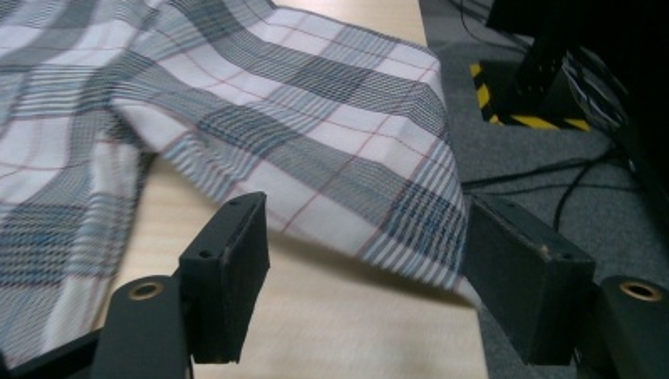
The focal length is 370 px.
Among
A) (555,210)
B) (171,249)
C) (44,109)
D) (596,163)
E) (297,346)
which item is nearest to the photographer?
(297,346)

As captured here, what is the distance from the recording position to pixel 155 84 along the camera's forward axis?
193 mm

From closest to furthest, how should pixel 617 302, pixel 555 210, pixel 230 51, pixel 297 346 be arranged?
pixel 617 302, pixel 297 346, pixel 230 51, pixel 555 210

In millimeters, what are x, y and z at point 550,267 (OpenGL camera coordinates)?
(40, -14, -67)

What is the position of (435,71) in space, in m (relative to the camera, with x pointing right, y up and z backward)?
(0.063, 0.075, -0.231)

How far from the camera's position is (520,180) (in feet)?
3.426

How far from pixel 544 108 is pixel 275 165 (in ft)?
4.284

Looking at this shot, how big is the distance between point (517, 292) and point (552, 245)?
0.50 inches

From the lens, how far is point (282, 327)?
13.3cm

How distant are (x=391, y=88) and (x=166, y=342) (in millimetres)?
194

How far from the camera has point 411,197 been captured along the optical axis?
16.7 cm

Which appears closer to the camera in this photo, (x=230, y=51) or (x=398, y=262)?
(x=398, y=262)

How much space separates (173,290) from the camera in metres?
0.067

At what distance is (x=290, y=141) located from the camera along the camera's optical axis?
190 millimetres

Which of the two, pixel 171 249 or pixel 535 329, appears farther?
pixel 171 249

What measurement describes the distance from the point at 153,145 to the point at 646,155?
128.1cm

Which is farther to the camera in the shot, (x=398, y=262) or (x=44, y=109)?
(x=44, y=109)

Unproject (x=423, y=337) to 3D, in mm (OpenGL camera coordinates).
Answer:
(32, -54, -132)

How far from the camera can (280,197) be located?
167mm

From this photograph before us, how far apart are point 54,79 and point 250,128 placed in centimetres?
11.4

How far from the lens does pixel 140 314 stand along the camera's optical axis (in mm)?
61

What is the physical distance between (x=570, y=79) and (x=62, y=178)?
4.827 feet

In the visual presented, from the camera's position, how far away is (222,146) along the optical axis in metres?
0.171
